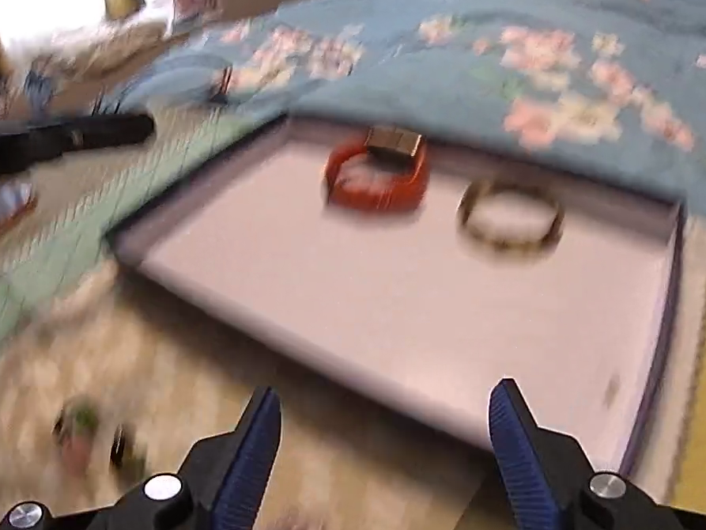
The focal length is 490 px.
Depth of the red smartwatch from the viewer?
31.7 cm
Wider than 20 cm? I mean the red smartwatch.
no
